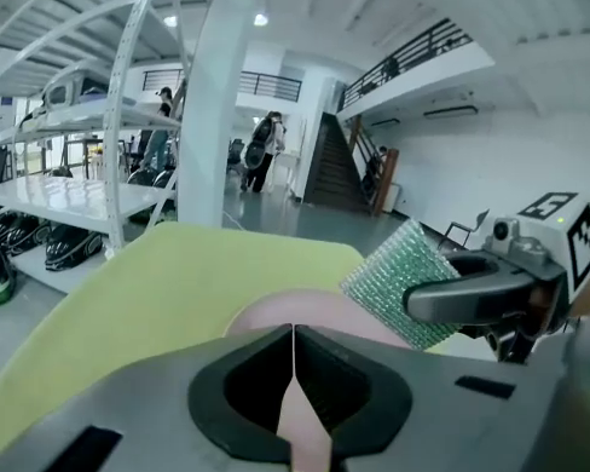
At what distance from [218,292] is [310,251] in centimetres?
28.8

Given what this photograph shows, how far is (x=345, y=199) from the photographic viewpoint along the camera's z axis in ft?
11.103

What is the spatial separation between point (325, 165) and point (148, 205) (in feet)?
11.911

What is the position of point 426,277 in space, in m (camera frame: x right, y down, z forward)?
(0.101, 0.032, 0.122)

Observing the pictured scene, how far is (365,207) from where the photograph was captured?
3438 mm

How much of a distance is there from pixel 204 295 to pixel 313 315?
185mm

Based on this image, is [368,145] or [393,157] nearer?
[393,157]

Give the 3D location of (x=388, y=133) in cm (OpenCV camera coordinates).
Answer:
(256.3, -279.6, 432.3)

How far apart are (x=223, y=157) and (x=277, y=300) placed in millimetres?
1020

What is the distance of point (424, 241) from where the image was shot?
4.56 inches

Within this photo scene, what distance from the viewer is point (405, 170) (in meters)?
3.822

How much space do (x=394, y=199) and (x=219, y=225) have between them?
3.984m

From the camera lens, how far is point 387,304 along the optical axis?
0.141 m

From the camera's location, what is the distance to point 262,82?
16.305 ft

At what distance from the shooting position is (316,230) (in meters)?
1.979

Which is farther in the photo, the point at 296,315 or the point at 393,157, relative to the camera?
the point at 393,157

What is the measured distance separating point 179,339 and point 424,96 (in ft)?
14.610

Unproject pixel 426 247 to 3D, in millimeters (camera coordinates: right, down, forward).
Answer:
(95, 8, 116)

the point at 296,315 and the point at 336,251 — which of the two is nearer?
the point at 296,315

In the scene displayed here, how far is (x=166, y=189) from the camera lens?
88.8 cm

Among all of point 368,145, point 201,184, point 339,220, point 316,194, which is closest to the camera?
point 201,184

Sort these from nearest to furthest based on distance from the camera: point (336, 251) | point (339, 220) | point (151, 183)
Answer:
1. point (336, 251)
2. point (151, 183)
3. point (339, 220)

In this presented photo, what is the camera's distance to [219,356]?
0.213 feet
